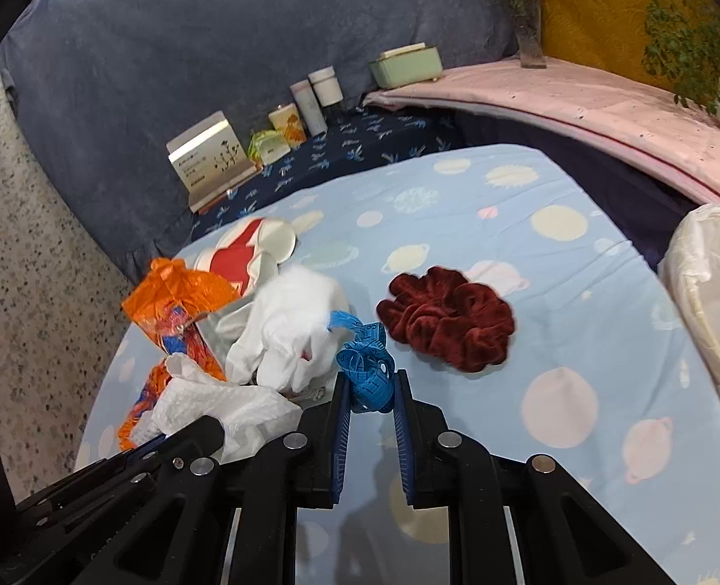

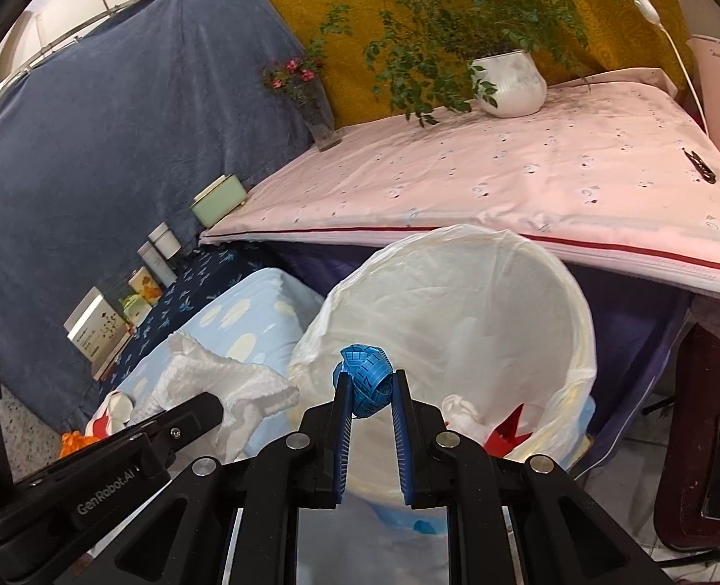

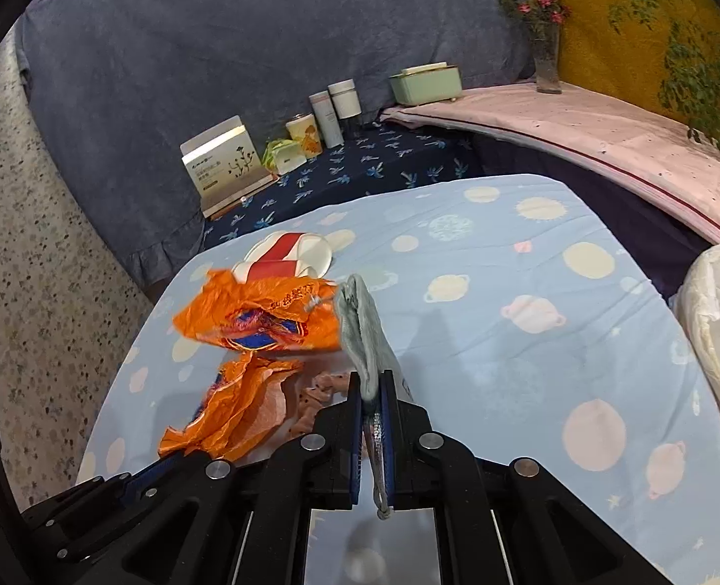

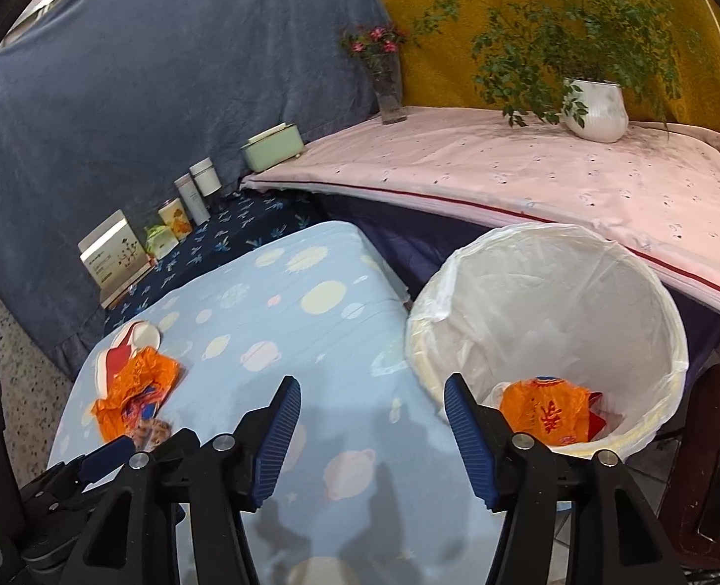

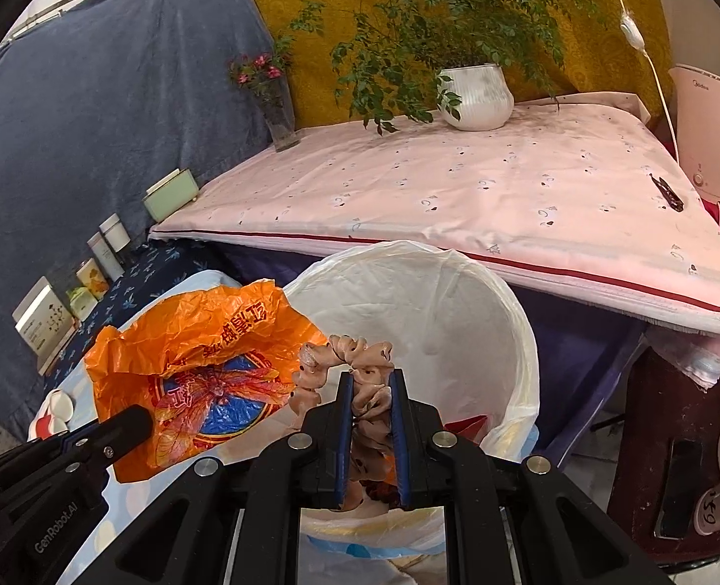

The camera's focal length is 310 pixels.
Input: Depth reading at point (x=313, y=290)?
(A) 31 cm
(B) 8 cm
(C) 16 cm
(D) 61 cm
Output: A
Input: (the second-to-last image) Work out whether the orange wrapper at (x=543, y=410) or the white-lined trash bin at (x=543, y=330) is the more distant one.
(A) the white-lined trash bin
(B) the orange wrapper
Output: A
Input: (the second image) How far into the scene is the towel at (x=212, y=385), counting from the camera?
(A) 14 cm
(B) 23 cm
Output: A
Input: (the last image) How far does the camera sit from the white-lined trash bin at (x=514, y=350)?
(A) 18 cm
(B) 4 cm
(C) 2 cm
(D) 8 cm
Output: A
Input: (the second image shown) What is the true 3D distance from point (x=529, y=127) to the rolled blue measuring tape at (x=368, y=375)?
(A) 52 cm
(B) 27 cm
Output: A
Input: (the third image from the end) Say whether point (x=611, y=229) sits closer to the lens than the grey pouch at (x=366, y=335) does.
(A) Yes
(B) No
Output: B
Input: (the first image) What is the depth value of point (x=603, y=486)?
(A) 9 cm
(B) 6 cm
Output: A
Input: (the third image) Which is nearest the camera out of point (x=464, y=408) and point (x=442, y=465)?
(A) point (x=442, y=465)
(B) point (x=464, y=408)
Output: A
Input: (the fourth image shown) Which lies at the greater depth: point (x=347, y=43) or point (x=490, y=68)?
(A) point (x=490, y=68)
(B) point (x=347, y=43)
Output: B
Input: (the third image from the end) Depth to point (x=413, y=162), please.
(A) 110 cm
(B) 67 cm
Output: B
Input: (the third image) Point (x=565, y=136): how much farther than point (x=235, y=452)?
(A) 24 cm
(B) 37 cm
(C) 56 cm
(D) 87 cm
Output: A
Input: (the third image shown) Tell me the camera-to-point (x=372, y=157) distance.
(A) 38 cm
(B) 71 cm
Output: B
